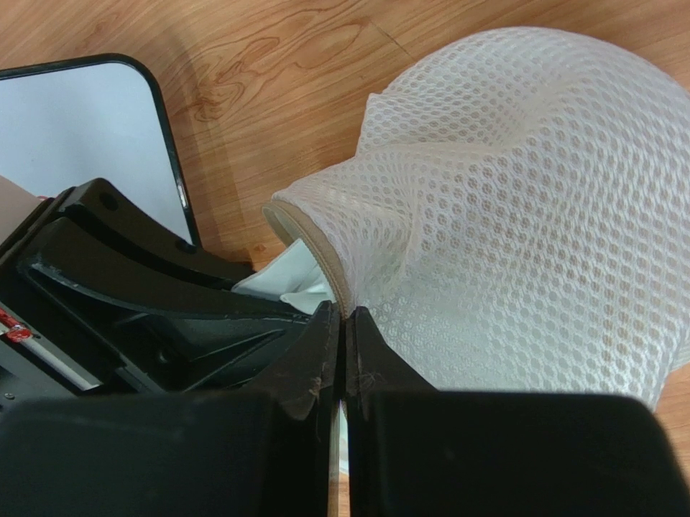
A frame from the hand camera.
camera depth of point <468, 55> - 0.20m
point <190, 300> depth estimate - 0.17m
point <351, 379> distance to camera - 0.08m
true distance point <351, 379> to point <190, 300> - 0.10m
measured depth of point <421, 342> - 0.18m
point <463, 233> camera distance - 0.17m
lens-to-point <200, 233> distance - 0.34m
range to point <189, 181> - 0.33m
